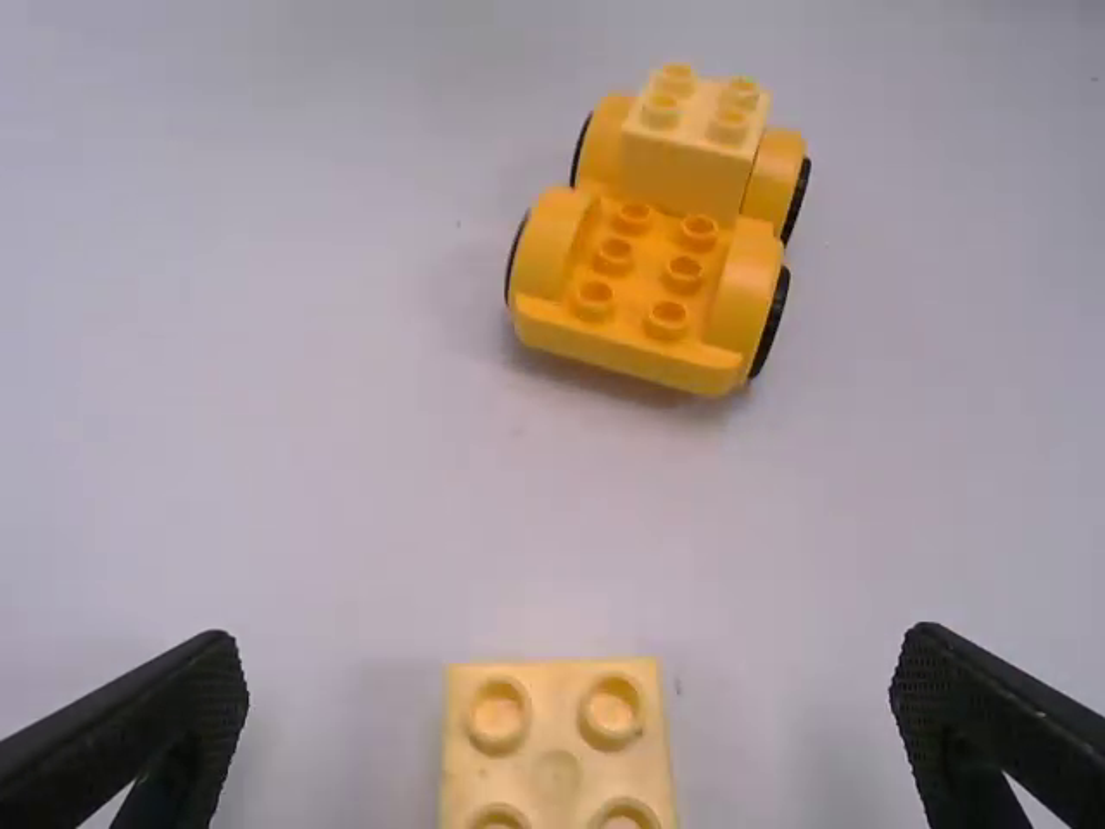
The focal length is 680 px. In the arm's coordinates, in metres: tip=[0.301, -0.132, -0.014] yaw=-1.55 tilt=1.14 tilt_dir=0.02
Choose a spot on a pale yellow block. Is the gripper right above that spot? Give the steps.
Pale yellow block: at (674, 166)
Spot straight below the gripper: (571, 687)
Offset right in the image ~ 0.027 m
Offset up in the image ~ 0.121 m
Image right, in the arm's axes = (cos(yaw), sin(yaw)) = (cos(-1.55), sin(-1.55)) = (0.021, -1.000)
Image up, in the arm's axes = (-sin(yaw), cos(yaw)) = (1.000, 0.021)
Move = offset right * image right + offset up * image up = 0.027 * (0.021, -1.000) + 0.121 * (1.000, 0.021) = (0.122, -0.024) m
New position = tip + move = (0.301, -0.132) + (0.122, -0.024) = (0.423, -0.156) m
Distance to move = sqrt(0.122**2 + (-0.024)**2) = 0.124 m
Lined up (within 0.02 m)? 0.124 >= 0.02, so no
